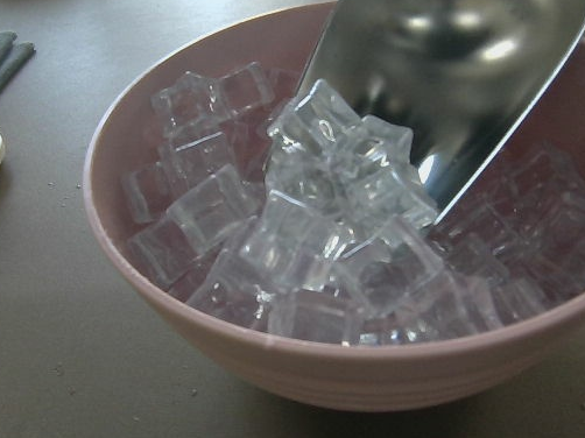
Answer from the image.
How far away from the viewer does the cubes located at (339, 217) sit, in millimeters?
217 millimeters
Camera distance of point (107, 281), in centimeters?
28.0 centimeters
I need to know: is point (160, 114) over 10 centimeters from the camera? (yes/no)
yes
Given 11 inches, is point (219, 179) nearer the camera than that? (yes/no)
yes
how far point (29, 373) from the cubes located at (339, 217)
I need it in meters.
0.159 meters
